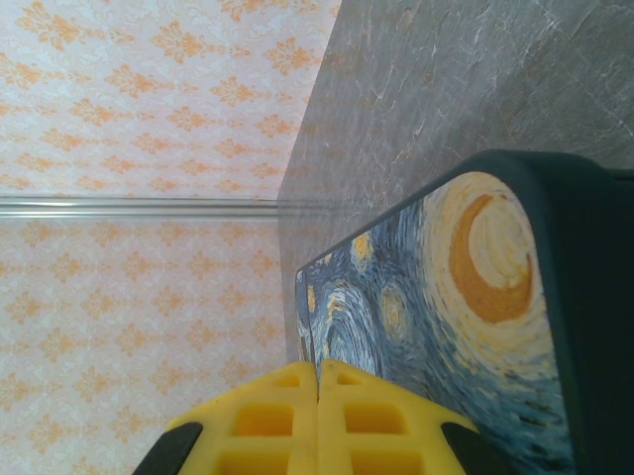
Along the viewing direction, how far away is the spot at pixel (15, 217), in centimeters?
73.4 cm, roughly.
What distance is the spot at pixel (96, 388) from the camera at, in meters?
Close to 0.679 m.
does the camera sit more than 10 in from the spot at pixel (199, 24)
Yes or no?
Yes.
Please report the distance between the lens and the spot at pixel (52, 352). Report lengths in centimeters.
Its depth is about 68.1 cm.
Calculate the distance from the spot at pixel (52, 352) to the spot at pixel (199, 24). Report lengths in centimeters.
~62.0 cm
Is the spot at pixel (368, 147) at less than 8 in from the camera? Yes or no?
No.
